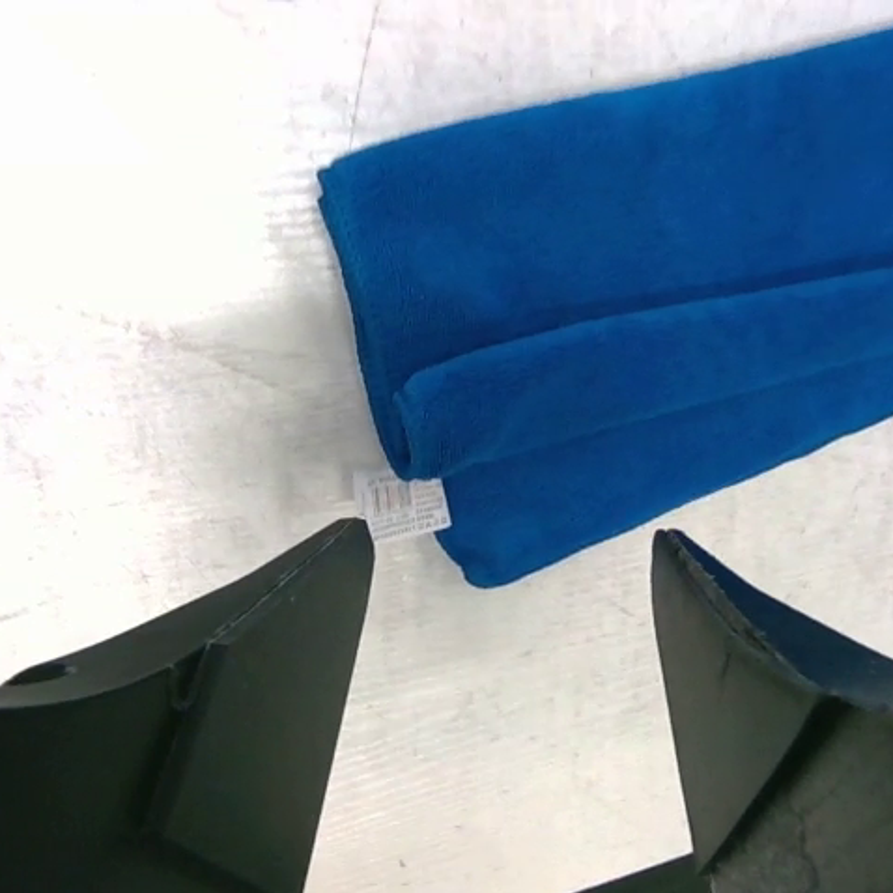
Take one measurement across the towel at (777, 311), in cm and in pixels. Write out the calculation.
Real size ≈ 14.5 cm
Edge pixels: (716, 71), (813, 449)
Apparent size = √((813 - 716)² + (449 - 71)²) = 390 px
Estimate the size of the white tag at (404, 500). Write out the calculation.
Real size ≈ 2.9 cm
Edge pixels: (359, 509), (444, 493)
Apparent size = √((444 - 359)² + (509 - 493)²) = 86 px
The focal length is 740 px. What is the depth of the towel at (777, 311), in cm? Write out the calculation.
Distance from the camera = focal length × real size / apparent size = 740 × 14.5 / 390 = 27.5 cm
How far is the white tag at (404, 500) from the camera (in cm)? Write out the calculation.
Distance from the camera = focal length × real size / apparent size = 740 × 2.9 / 86 = 25.0 cm
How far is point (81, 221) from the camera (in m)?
0.203
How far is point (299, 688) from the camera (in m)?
0.107
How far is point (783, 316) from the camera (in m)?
0.260
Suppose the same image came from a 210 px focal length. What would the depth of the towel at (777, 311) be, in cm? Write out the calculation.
Distance from the camera = focal length × real size / apparent size = 210 × 14.5 / 390 = 7.8 cm
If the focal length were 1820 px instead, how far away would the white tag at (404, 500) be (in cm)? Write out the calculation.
Distance from the camera = focal length × real size / apparent size = 1820 × 2.9 / 86 = 61.4 cm
